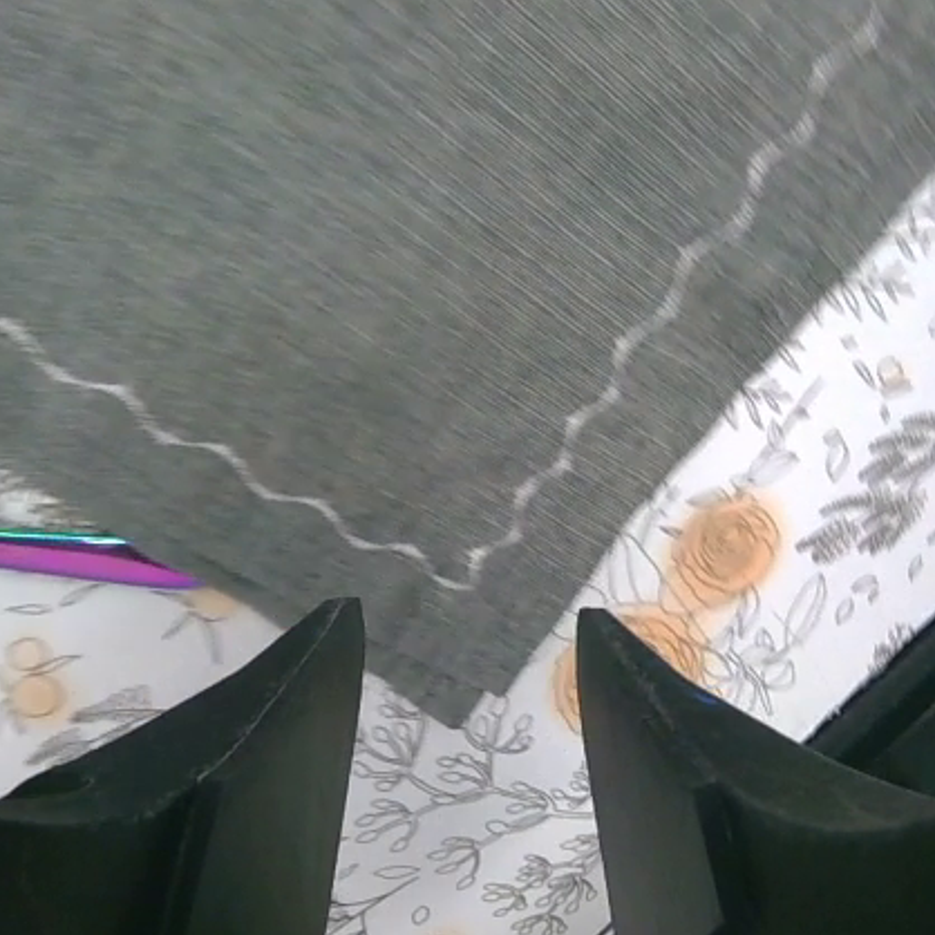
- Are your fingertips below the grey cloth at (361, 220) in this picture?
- Yes.
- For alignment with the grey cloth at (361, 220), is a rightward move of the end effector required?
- No.
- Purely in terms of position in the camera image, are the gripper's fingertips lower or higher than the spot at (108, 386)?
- Lower.
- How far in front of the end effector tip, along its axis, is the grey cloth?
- 7.6 cm.
